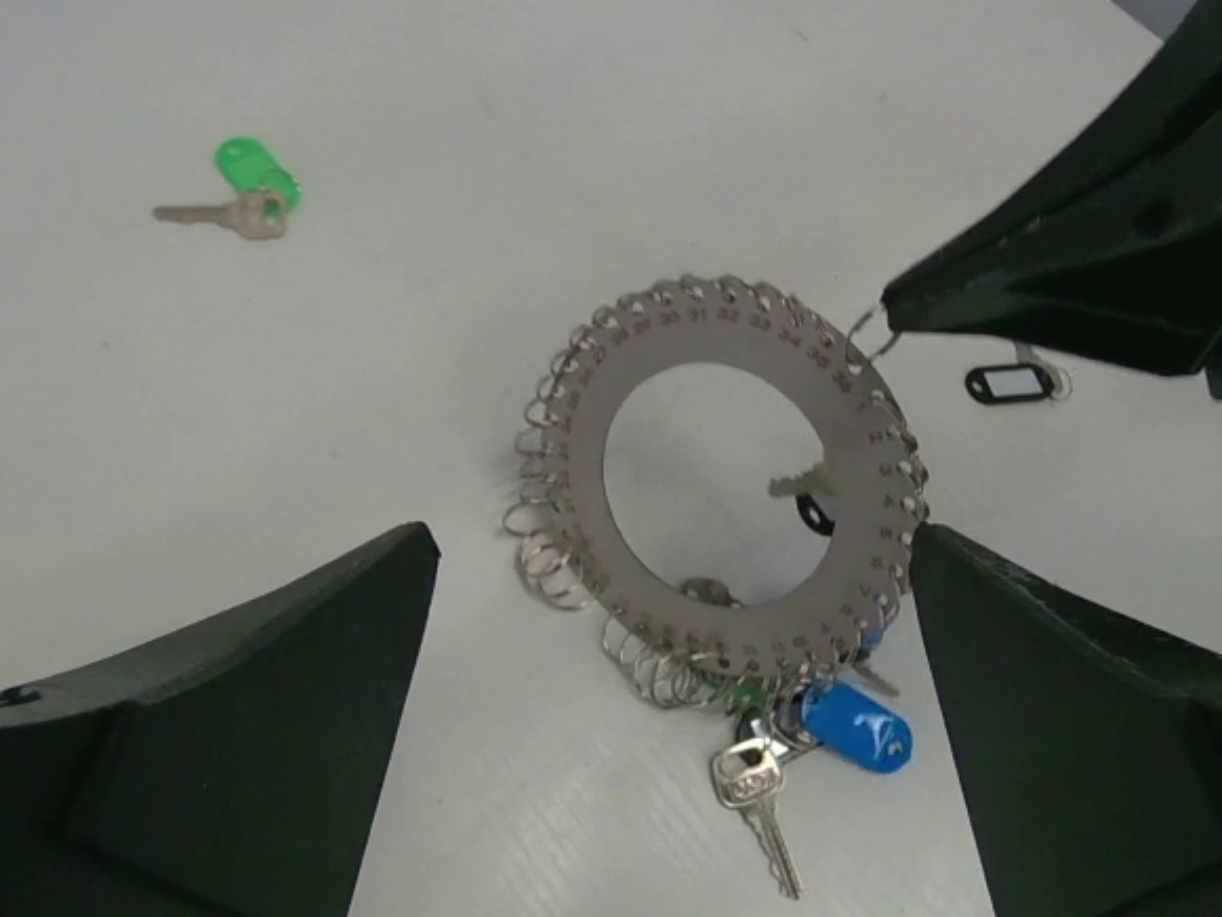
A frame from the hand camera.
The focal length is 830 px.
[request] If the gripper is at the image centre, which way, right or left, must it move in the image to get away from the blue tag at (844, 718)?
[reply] Left.
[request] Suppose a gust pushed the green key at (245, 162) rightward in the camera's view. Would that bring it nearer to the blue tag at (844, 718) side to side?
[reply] Yes.
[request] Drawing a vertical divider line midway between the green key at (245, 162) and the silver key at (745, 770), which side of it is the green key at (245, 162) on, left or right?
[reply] Left.
